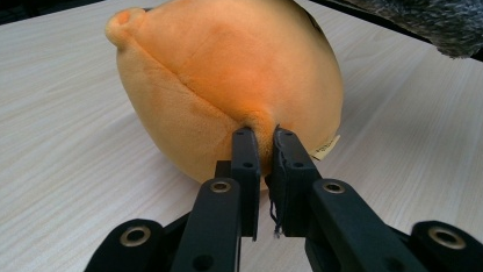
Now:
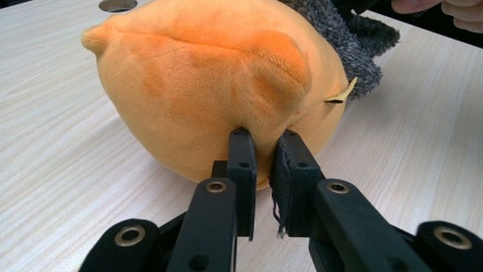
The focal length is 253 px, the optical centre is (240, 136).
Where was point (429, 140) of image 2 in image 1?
[451, 155]
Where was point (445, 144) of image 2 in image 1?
[468, 160]
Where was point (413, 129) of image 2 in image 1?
[435, 144]
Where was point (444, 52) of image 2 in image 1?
[464, 72]
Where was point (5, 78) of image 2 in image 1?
[45, 77]
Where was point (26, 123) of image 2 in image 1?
[62, 119]
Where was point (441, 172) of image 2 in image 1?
[465, 187]
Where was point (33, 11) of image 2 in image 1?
[71, 18]
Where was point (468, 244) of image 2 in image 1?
on the gripper
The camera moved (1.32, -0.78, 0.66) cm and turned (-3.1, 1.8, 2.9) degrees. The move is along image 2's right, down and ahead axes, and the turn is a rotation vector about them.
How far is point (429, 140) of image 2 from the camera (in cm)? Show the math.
In image 1: (451, 155)
Lens distortion: small
Without the rotation = (451, 155) rotated by (3.1, -1.8, -2.9) degrees = (438, 131)
Shift in x = 438 - 429 = 9 px, too small to triangulate
Estimated depth ≈ 21.6 cm
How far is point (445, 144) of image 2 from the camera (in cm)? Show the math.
In image 1: (468, 160)
Lens distortion: small
Without the rotation = (468, 160) rotated by (3.1, -1.8, -2.9) degrees = (454, 135)
Shift in x = 454 - 445 = 9 px, too small to triangulate
Estimated depth ≈ 21.4 cm
